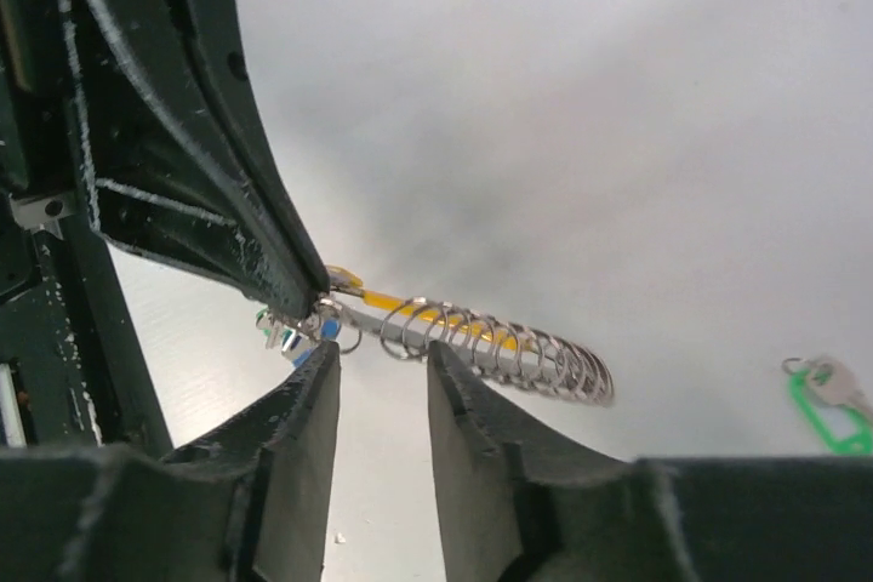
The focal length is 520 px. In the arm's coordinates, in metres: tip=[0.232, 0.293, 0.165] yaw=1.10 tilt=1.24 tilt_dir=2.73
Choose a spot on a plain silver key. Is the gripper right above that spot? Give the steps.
Plain silver key: pixel (832, 382)
Going straight down, the gripper lands at: (432, 414)
Offset right in the picture ≈ 0.211 m
Offset up in the picture ≈ 0.012 m
Picture right, in the arm's axes = (cos(yaw), sin(yaw)) = (cos(1.10), sin(1.10)) = (0.454, 0.891)
Picture up, in the arm's axes = (-sin(yaw), cos(yaw)) = (-0.891, 0.454)
Move = offset right × picture right + offset up × picture up = 0.211 × (0.454, 0.891) + 0.012 × (-0.891, 0.454) = (0.085, 0.193) m
Goal = tip + move = (0.232, 0.293) + (0.085, 0.193) = (0.317, 0.486) m
Length of the move = √(0.085² + 0.193²) = 0.211 m
Lined up (within 0.02 m)? 0.211 ≥ 0.02, so no
